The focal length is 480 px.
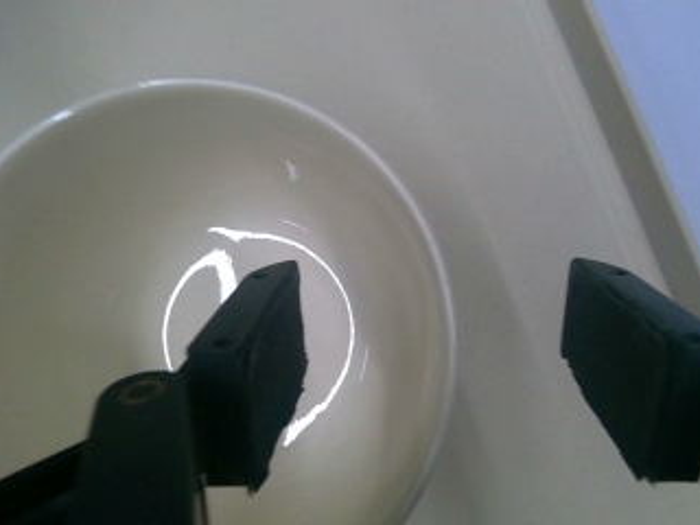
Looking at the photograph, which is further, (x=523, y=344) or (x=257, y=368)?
(x=523, y=344)

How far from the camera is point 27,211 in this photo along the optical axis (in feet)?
0.407

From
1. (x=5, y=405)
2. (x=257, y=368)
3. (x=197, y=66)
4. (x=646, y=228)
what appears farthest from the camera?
(x=197, y=66)

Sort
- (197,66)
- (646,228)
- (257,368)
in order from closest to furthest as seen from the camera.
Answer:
1. (257,368)
2. (646,228)
3. (197,66)

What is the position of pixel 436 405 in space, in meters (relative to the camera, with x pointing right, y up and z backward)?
(0.028, -0.046, -0.150)

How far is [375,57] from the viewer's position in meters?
0.175

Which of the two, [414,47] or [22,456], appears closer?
[22,456]

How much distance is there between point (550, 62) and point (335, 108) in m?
0.080

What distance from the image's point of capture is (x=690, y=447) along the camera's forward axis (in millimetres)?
64

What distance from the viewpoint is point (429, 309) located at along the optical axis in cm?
15.0

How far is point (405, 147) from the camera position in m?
0.170

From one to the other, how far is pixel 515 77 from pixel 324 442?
0.146 metres

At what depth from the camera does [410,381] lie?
0.155 m

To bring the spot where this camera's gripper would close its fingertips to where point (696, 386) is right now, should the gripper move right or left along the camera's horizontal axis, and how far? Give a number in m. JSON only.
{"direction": "right", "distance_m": 0.029}

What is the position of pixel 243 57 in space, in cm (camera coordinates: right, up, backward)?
(-3.9, 7.7, -18.1)

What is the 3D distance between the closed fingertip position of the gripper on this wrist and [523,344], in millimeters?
67

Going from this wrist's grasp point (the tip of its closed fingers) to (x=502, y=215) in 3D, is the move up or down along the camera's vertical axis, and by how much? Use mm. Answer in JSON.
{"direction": "up", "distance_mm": 23}

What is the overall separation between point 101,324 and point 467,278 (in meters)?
0.121

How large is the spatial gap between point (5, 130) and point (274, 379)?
0.176 metres

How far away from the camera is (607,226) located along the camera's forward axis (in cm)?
15.8

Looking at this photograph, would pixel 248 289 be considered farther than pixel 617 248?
No

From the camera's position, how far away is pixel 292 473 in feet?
0.537

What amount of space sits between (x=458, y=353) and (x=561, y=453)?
48 millimetres

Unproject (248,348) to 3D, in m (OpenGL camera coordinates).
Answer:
(-0.014, -0.012, -0.068)

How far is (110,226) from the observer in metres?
0.144

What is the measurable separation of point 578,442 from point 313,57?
16.6 centimetres

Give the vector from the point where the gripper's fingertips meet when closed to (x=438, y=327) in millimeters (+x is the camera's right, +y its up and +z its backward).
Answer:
(10, -14, -38)
